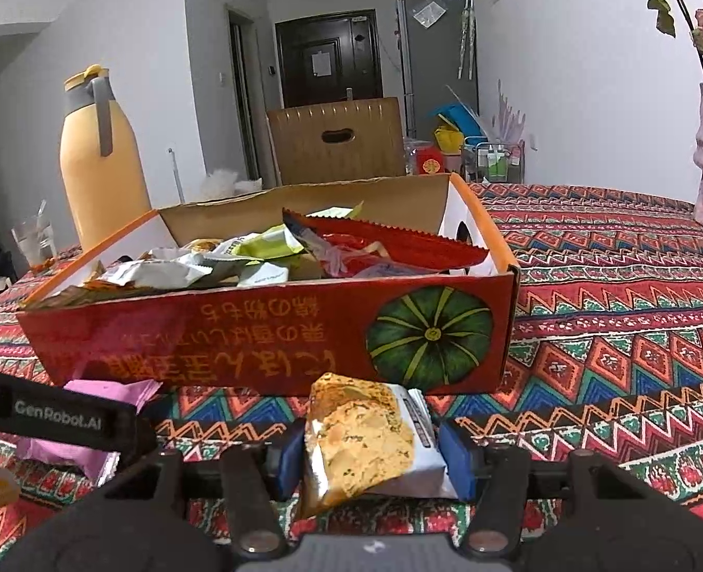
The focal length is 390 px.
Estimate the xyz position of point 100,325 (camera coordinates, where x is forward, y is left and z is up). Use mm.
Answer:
(190, 146, -18)

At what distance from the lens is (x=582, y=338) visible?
21.5cm

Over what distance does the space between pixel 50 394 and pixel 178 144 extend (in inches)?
111.71

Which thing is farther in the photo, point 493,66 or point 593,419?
point 493,66

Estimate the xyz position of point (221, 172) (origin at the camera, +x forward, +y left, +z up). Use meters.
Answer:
(2.839, 1.014, 0.909)

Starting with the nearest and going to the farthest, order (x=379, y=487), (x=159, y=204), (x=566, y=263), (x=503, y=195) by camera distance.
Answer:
(x=379, y=487) < (x=566, y=263) < (x=503, y=195) < (x=159, y=204)

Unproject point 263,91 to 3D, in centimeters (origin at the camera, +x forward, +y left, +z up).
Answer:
(369.2, 94.7, 208.2)

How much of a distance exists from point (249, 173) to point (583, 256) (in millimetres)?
3477

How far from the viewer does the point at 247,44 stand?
10.859 ft

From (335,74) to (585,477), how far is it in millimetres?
4840

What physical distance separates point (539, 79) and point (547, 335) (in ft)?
5.475

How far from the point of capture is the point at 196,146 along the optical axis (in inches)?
97.86

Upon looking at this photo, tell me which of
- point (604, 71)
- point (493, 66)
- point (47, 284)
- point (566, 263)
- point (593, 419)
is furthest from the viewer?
point (493, 66)

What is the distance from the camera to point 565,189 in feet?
1.771

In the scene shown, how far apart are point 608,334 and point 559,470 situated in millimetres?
177

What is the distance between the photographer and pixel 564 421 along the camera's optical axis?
0.159 meters

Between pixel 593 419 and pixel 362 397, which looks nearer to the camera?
pixel 362 397

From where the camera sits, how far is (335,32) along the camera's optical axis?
3.889 m

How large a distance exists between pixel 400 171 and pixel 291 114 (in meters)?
0.364

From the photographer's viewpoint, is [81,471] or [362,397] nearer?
[362,397]

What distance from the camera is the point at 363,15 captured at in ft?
12.331

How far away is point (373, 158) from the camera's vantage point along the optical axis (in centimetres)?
109.6

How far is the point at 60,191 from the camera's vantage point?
260.0 cm
